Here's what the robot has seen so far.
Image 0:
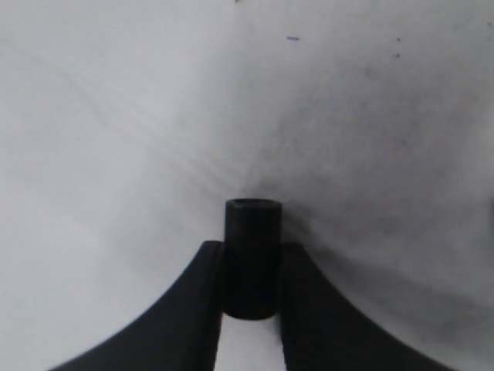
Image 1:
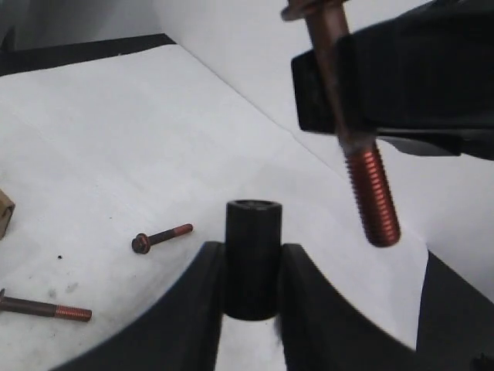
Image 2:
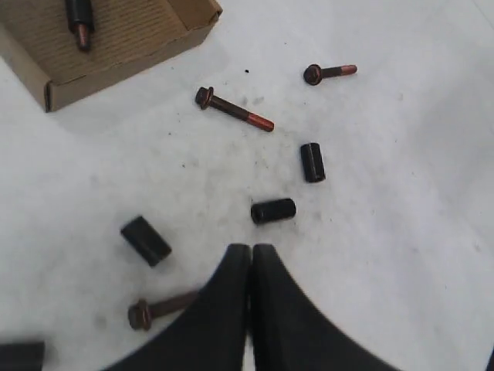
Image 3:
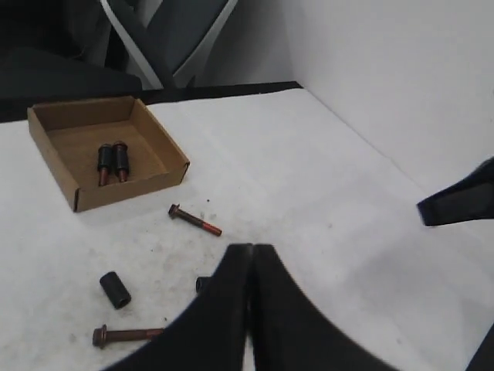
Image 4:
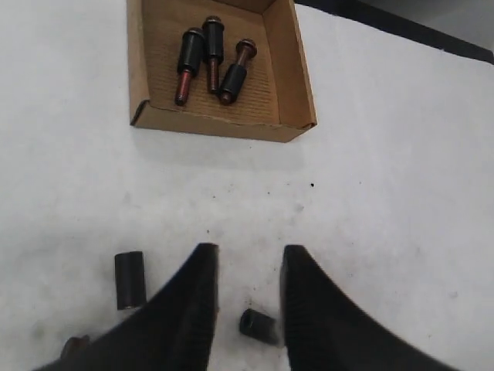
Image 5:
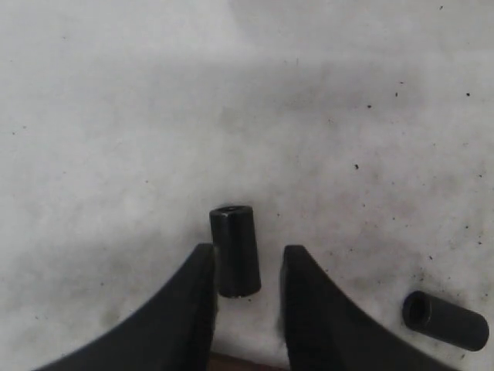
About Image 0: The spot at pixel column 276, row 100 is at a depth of 0.123 m.
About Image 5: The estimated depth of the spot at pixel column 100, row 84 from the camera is 0.153 m.
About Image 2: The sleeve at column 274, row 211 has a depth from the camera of 0.302 m.
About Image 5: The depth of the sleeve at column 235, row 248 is 0.149 m.
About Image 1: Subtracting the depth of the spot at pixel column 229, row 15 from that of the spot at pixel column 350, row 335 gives -0.599 m.
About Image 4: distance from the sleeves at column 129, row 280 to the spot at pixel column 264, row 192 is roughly 0.134 m
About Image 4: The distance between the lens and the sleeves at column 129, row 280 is 0.236 m.
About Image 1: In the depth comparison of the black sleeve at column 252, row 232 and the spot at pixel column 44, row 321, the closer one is the black sleeve at column 252, row 232.
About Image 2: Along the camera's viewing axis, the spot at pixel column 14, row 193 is 0.240 m out.
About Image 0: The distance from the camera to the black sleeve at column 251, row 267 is 0.107 m.
